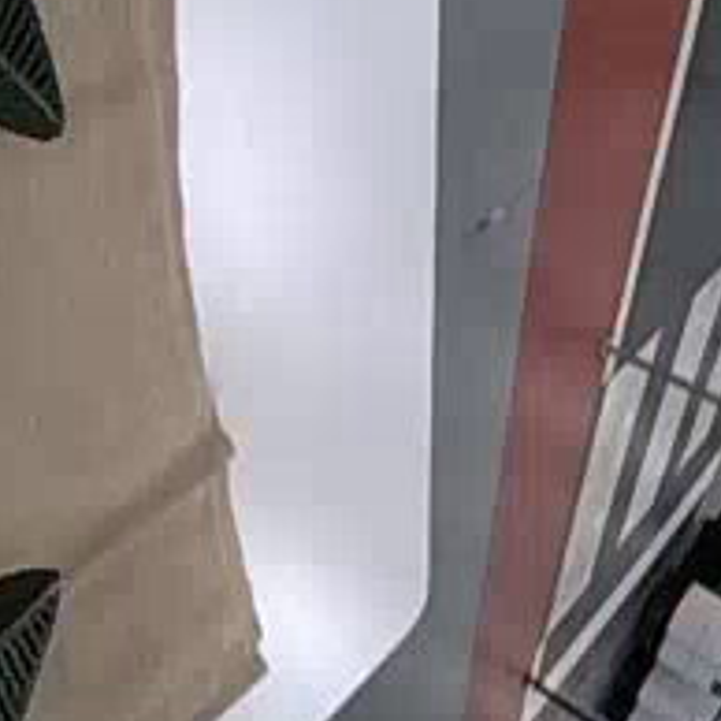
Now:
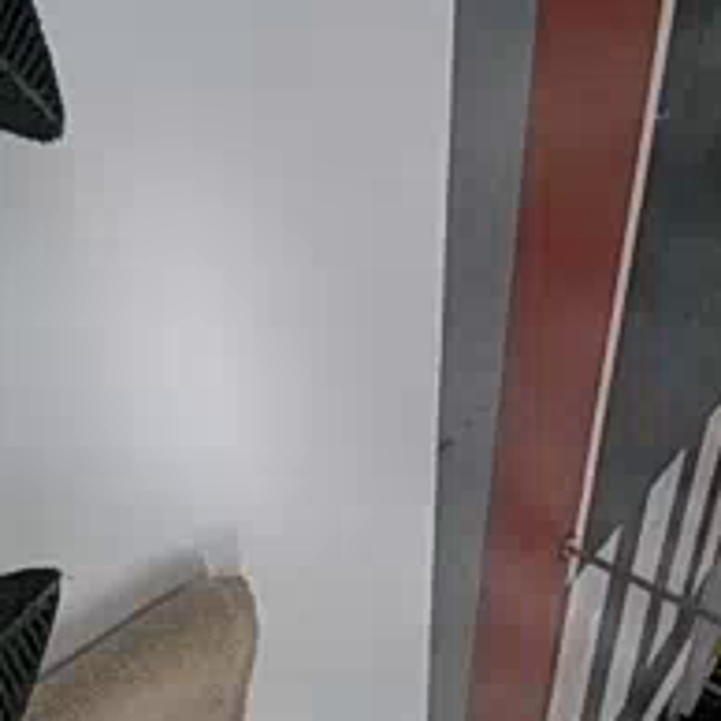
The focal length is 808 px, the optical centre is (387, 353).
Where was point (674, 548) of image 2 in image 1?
[716, 353]
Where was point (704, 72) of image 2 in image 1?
out of view
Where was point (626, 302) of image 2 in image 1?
[684, 87]
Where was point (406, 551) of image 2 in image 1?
[397, 207]
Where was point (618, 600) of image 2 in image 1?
[655, 399]
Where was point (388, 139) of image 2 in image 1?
out of view
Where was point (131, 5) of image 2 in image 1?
out of view
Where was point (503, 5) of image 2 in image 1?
out of view
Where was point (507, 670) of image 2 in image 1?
[537, 463]
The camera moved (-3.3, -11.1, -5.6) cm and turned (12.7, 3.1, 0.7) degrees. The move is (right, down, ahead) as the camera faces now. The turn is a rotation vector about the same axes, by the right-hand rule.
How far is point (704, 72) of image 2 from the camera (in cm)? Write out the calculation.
Same point in image 1: out of view, so can't triangulate
Depth by eye ≈ 315.1 cm
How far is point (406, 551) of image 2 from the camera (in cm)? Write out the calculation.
Same point in image 1: (397, 207)
Lens distortion: small
Corrected for the turn = (397, 207) rotated by (-12.7, -3.1, -0.7) degrees = (353, 388)
Parallax in y = 388 − 551 = -163 px
Pixels from centre = 388 − 353 = 35 px
Depth = (focal length × move down − pixels from centre × move ahead) ÷ parallax = (808 × (-11.1) − 35 × (-5.6)) ÷ (-163) = (-8968.8 − (-196)) ÷ (-163) = -8772.8 ÷ (-163) = 53.8 cm
